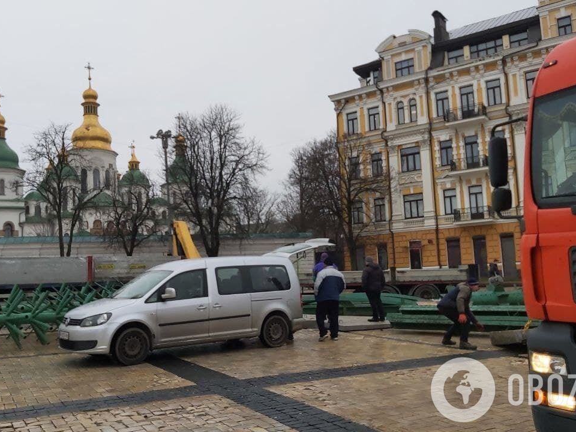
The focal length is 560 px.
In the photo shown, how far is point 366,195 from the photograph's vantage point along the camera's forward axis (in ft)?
145

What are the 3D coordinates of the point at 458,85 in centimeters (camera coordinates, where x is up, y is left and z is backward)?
(943, -1226, -4128)

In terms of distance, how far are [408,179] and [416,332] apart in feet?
99.4

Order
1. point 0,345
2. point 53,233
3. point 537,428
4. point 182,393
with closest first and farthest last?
1. point 537,428
2. point 182,393
3. point 0,345
4. point 53,233

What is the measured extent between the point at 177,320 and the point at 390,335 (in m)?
5.50

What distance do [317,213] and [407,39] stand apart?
14954 mm

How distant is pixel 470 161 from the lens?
134 feet

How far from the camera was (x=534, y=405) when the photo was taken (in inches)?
174

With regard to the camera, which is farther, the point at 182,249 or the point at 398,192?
the point at 398,192

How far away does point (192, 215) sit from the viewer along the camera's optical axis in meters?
41.3

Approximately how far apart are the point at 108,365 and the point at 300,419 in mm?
4901

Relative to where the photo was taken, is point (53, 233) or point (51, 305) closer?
point (51, 305)

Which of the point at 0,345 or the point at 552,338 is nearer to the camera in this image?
the point at 552,338

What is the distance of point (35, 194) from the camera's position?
6614 centimetres

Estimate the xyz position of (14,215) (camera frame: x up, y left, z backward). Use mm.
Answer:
(107, 33308, -66937)

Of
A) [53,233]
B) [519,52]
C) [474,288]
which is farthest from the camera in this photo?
[53,233]

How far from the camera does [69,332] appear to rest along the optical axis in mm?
9497

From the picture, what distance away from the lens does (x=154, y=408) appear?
675 centimetres

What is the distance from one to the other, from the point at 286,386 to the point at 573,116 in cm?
507

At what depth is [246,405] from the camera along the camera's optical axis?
6835mm

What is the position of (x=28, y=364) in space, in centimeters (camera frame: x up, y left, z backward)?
(-271, 474, -1006)

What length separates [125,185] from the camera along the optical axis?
5126 cm

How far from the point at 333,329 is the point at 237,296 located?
2.66 metres
